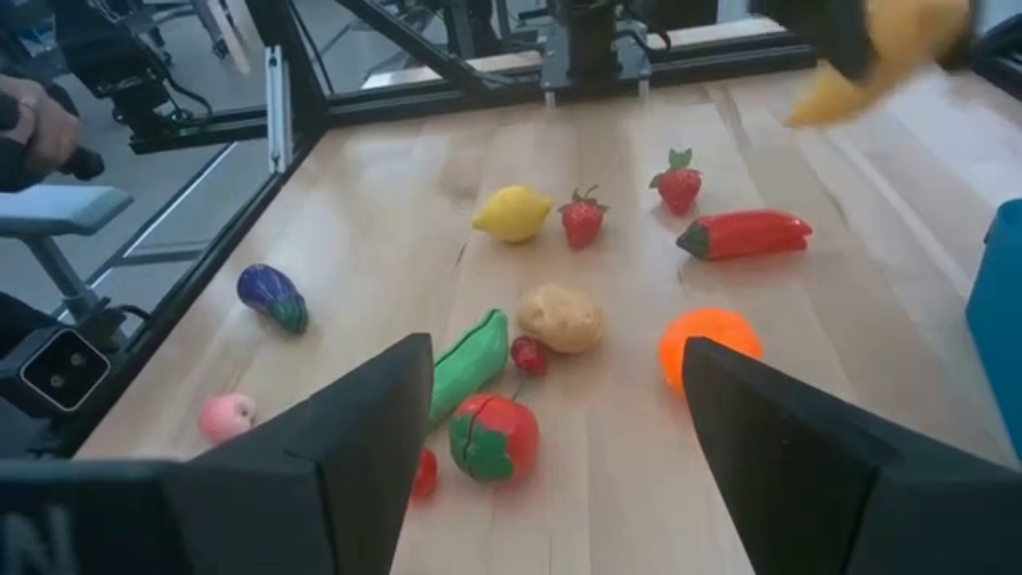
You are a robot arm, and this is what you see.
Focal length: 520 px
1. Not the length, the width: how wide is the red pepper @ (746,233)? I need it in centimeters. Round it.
3 cm
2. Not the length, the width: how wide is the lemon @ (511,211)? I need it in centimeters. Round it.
5 cm
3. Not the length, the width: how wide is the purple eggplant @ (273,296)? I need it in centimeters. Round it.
3 cm
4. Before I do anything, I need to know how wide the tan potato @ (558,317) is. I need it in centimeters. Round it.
5 cm
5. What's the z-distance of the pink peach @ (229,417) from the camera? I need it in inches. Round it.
12 in
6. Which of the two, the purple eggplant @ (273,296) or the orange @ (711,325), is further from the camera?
The purple eggplant
